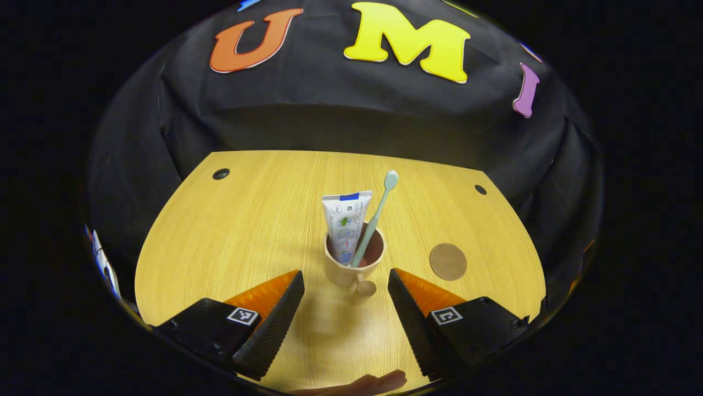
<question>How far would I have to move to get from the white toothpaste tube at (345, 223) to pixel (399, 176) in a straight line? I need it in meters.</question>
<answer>0.382m</answer>
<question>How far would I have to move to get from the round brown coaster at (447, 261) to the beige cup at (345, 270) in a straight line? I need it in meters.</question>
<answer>0.246m</answer>
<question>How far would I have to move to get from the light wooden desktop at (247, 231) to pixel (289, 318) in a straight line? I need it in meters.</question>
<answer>0.264m</answer>
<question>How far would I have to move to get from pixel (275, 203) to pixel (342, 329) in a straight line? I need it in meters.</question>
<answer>0.318m</answer>
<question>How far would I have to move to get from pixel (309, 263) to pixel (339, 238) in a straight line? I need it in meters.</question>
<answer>0.128m</answer>
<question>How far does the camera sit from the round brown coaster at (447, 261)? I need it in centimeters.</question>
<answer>30.5cm</answer>
